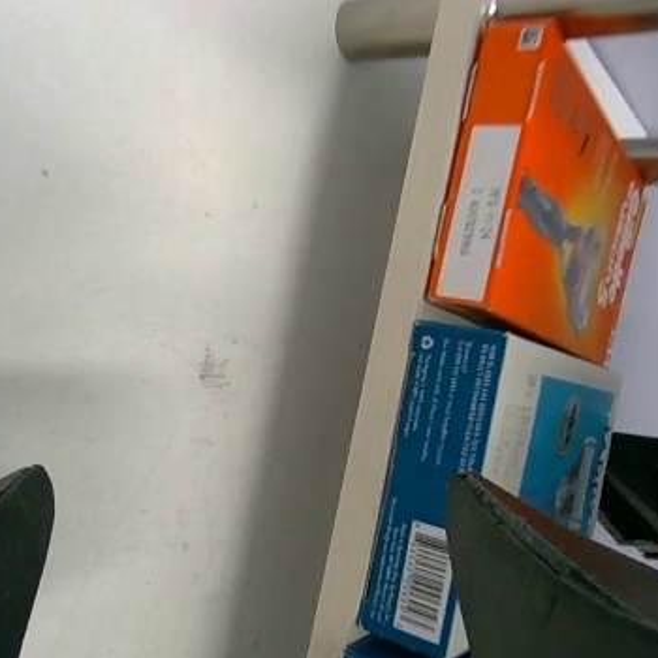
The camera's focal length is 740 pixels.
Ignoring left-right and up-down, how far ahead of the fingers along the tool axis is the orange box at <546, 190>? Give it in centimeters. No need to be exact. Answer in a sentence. The axial distance from the jaws to the orange box at <546, 190> is 15 cm.
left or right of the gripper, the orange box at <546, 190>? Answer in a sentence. To line up with the orange box at <546, 190>, the gripper must shift right.
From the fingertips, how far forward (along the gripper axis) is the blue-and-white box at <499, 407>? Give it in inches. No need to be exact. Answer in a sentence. The fingertips would draw level with the blue-and-white box at <499, 407> after a forward move of 3 in.
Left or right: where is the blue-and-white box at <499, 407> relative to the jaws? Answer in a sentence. With the gripper as reference, the blue-and-white box at <499, 407> sits to the right.
